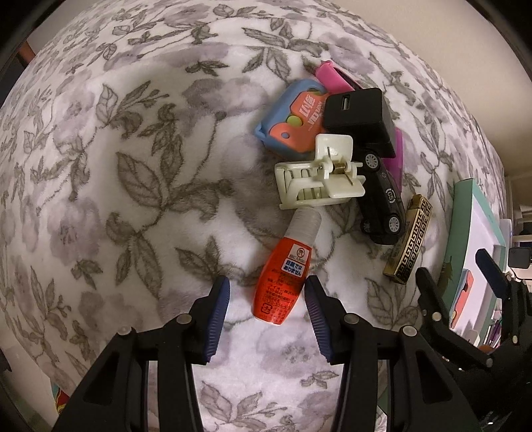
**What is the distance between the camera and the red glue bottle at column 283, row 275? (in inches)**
The distance from the camera to the red glue bottle at column 283, row 275 is 4.4in.

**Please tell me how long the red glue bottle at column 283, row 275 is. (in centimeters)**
The maximum extent of the red glue bottle at column 283, row 275 is roughly 7.5cm.

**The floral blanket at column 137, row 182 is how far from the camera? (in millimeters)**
The range from the camera to the floral blanket at column 137, row 182 is 120mm.

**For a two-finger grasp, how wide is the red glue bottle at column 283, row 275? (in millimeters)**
To fit around the red glue bottle at column 283, row 275, the fingers should spread 24mm.

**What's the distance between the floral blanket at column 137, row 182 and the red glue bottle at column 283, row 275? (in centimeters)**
In the real scene, the floral blanket at column 137, row 182 and the red glue bottle at column 283, row 275 are separated by 11.5cm, point to point.

